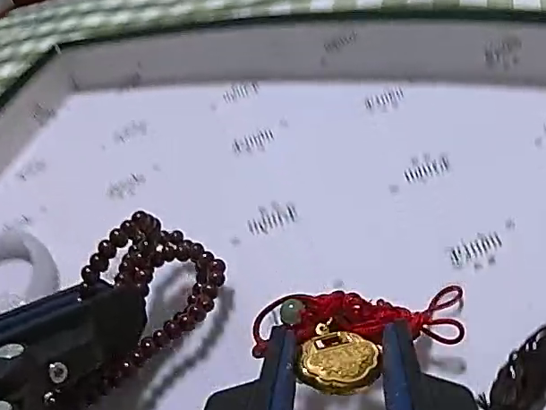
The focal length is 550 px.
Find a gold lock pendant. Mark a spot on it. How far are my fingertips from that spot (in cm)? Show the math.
Where the fingertips would meet: pixel (339, 359), depth ≈ 12.9 cm
Gold lock pendant: pixel (335, 363), depth ≈ 11.9 cm
Ahead = object depth - fingertip depth = 11.9 - 12.9 = -1.0 cm
Right of the fingertips ≈ -0.1 cm
Down from the fingertips ≈ -0.2 cm
Straight-line distance = √(ahead² + right² + down²) = √((-1.0)² + (-0.1)² + (-0.2)²) = 1.0 cm
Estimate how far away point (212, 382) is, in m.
0.154
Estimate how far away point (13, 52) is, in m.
0.386
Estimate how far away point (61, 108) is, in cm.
29.3
